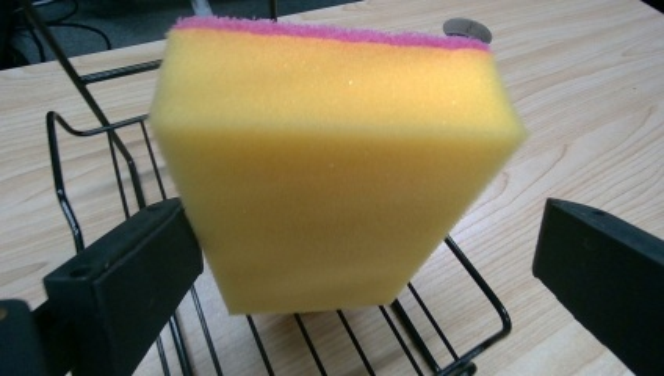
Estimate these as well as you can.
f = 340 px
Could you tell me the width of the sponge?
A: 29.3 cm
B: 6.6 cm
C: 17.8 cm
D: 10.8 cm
B
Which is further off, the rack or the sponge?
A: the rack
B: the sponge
A
